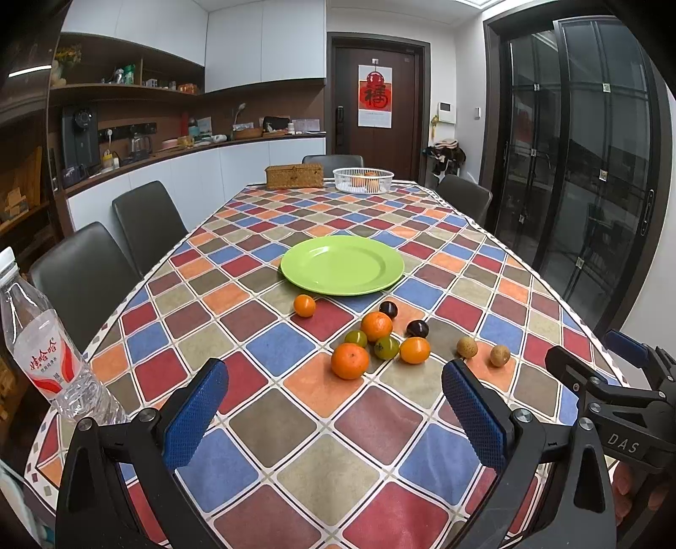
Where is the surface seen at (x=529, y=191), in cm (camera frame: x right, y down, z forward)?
(134.7, -66.6, 134.3)

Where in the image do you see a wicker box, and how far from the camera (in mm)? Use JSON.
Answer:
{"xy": [294, 175], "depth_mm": 1048}

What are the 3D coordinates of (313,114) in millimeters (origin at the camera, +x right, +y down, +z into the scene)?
(-197, -1534, 1938)

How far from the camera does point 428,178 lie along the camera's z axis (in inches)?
88.95

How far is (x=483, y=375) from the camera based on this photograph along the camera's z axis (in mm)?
267

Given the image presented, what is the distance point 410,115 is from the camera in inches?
83.34

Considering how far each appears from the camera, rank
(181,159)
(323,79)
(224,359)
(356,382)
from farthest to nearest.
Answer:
(323,79), (181,159), (224,359), (356,382)

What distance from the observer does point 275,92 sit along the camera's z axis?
1.79 m

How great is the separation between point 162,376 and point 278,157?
2041 millimetres

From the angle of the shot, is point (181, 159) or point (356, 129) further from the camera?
point (356, 129)

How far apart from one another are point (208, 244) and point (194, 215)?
3.854 ft

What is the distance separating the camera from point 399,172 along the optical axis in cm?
245.4

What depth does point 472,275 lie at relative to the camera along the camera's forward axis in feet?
1.53

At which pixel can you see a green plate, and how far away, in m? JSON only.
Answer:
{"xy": [342, 264], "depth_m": 0.482}

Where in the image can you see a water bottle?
(47, 359)

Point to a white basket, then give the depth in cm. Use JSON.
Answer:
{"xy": [362, 180], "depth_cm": 93.5}

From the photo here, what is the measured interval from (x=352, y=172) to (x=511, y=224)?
135.8 centimetres

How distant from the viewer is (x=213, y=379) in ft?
0.31

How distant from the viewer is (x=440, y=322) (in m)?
0.35

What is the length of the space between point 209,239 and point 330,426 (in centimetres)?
57.4

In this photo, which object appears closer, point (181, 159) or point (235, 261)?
point (235, 261)
